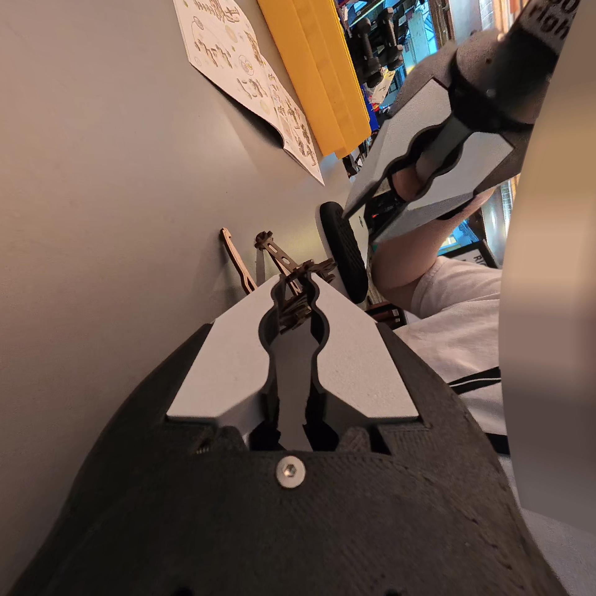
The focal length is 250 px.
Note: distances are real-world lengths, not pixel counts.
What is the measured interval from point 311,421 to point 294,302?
11.4cm

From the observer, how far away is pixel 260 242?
0.641 ft

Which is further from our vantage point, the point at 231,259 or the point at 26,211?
the point at 231,259

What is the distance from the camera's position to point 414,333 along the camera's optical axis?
0.363 metres

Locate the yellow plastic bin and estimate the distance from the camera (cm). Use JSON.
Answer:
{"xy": [316, 74], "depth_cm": 44.2}

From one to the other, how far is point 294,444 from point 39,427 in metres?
0.153

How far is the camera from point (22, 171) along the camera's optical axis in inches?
3.61

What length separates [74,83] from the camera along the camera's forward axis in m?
0.117

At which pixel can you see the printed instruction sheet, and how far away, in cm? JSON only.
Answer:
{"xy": [245, 74], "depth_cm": 26.6}

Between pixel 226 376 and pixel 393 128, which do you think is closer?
pixel 226 376

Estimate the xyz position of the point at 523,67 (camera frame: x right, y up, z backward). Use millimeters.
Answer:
(141, 144, -156)

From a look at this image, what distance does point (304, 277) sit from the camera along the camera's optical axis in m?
0.146

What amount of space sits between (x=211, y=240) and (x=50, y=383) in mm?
111

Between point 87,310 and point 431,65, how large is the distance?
0.235m

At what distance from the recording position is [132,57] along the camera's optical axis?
0.494 feet

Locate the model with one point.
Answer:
(300, 290)

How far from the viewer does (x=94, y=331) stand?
0.322ft

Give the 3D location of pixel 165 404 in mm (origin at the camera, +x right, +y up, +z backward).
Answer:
(-36, -29, -67)

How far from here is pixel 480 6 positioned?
151.39 inches

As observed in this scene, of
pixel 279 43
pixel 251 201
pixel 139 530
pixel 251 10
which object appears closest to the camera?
pixel 139 530
